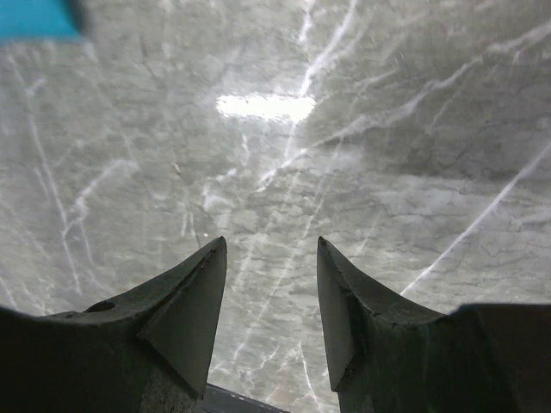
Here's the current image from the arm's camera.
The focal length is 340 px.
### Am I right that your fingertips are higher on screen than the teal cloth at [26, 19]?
no

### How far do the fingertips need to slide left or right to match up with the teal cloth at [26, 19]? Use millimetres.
left 134 millimetres

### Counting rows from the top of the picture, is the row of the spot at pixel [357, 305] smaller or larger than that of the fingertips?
larger

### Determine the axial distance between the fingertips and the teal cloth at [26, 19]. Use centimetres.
11.1 centimetres

